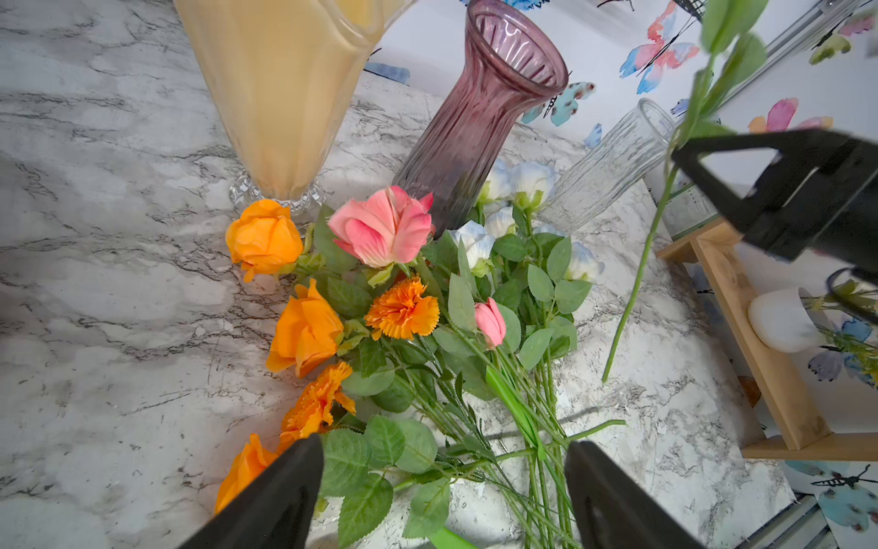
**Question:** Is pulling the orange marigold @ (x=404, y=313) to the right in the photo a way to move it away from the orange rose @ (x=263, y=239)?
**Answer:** yes

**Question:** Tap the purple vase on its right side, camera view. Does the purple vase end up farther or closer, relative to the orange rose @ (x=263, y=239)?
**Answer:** closer

